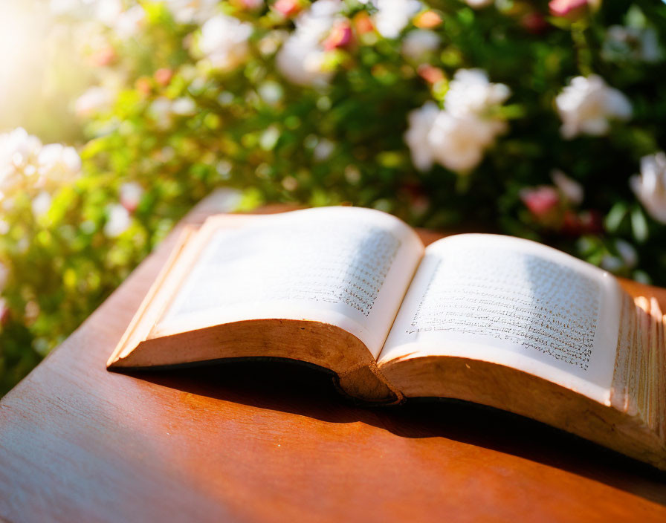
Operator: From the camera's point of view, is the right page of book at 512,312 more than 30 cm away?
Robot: Yes
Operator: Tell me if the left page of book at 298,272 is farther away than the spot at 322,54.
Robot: No
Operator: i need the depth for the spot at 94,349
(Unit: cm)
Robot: 53
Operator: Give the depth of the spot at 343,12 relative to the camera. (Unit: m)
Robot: 0.71
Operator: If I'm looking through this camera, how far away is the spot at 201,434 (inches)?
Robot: 19
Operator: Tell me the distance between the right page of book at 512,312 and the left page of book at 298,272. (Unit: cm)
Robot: 12
